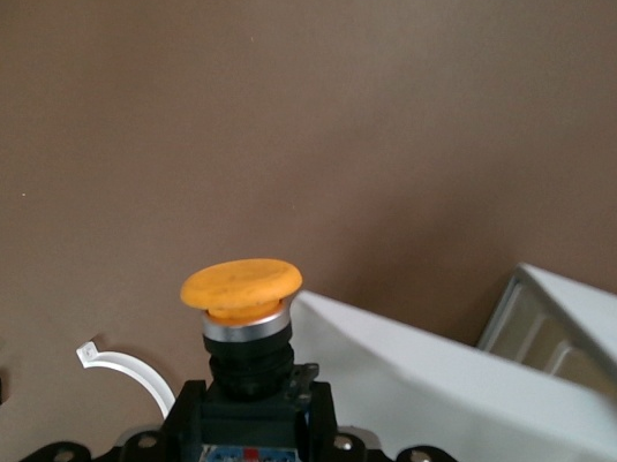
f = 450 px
Q1. What's the z-distance of the surface at (172, 188) from the camera?
(A) 3 inches
(B) 19 inches
(C) 10 inches
(D) 5 inches
A1. (B)

Q2. The surface at (246, 138) or the surface at (197, 350): which one is nearer the camera?
(A) the surface at (246, 138)
(B) the surface at (197, 350)
A2. (A)

Q3. 11 inches: is the surface at (423, 107) farther than that from the camera?
(A) Yes
(B) No
A3. (A)

Q4. Which lies at the greater depth: the surface at (203, 375) or the surface at (238, 446)?
(A) the surface at (203, 375)
(B) the surface at (238, 446)
A4. (A)

Q5. how far away is the surface at (192, 113) from the camera in this shot
(A) 18 inches
(B) 9 inches
A5. (A)

Q6. How far is the surface at (246, 138) away from the surface at (238, 446)?
(A) 14 inches
(B) 9 inches
(C) 4 inches
(D) 6 inches
A6. (A)

